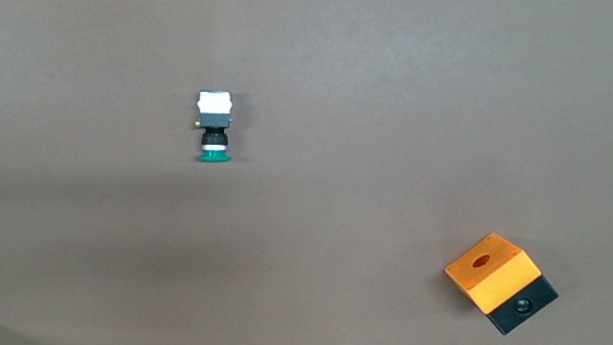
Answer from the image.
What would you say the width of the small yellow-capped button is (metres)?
0.075
